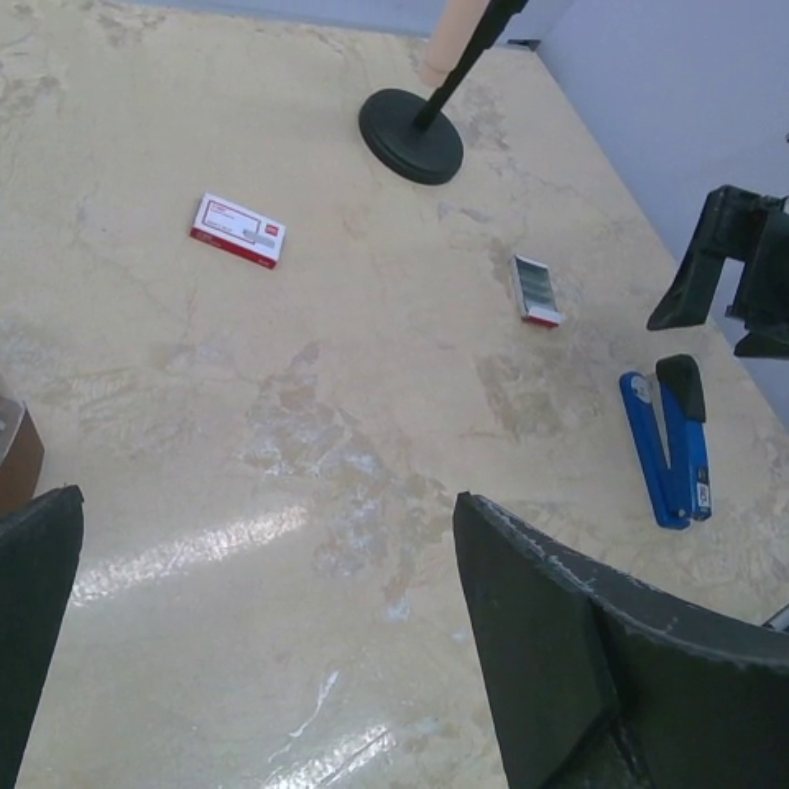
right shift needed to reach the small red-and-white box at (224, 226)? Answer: no
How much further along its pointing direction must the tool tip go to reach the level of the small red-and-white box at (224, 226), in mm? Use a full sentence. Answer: The gripper's remaining advance to be level with the small red-and-white box at (224, 226) is 339 mm.
